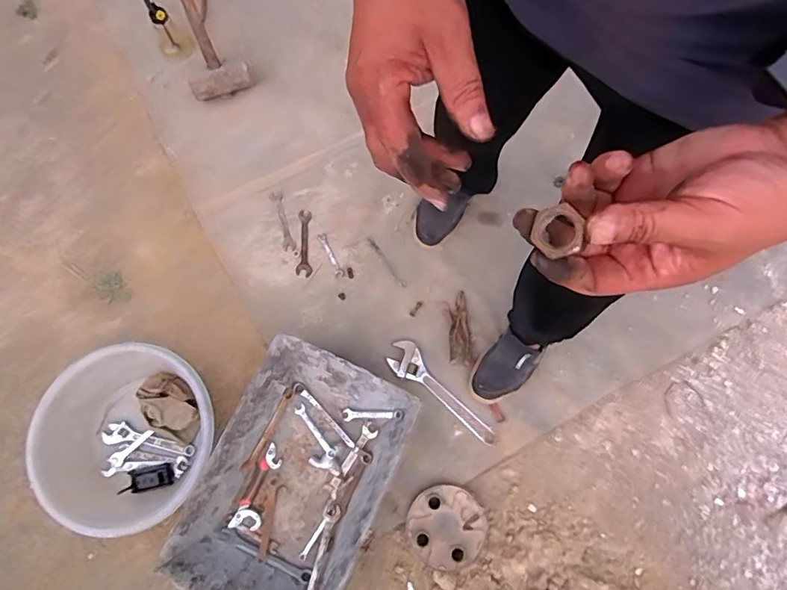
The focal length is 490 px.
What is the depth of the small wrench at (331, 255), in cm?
110.0
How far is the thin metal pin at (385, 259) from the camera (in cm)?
110.1
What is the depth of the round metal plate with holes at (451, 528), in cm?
93.9
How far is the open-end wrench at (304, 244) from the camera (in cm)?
111.3
